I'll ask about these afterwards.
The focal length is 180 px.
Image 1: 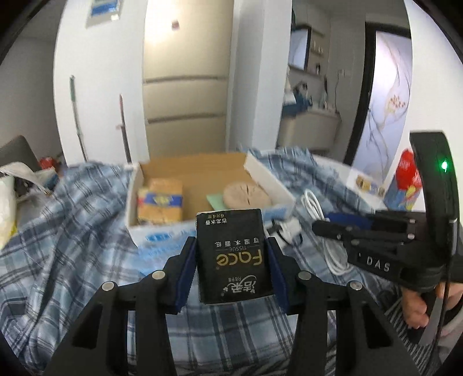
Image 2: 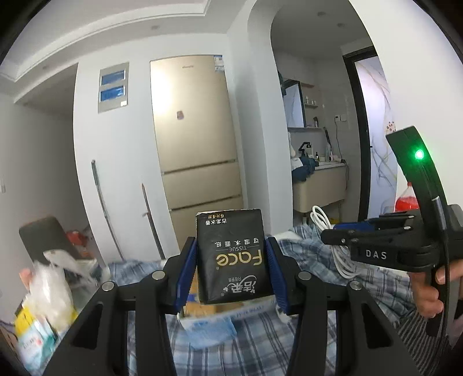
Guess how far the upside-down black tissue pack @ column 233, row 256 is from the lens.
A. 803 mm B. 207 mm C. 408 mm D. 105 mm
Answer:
D
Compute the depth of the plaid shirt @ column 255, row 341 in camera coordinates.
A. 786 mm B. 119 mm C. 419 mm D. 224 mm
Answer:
D
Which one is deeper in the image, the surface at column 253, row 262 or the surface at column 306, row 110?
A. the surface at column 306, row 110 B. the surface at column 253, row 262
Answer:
A
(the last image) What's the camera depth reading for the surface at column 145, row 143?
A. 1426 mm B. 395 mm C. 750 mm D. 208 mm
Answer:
A
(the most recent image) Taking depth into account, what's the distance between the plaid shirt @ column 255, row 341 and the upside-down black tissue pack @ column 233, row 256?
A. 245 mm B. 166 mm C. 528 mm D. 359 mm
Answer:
A
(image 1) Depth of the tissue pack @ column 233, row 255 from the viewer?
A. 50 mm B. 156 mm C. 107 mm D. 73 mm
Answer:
C
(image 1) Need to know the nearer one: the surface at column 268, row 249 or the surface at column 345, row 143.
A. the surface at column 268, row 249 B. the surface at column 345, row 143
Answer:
A
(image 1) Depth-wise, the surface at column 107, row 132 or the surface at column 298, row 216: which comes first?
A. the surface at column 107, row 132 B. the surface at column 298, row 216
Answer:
B
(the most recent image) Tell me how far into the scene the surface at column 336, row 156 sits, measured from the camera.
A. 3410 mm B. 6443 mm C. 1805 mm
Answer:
C
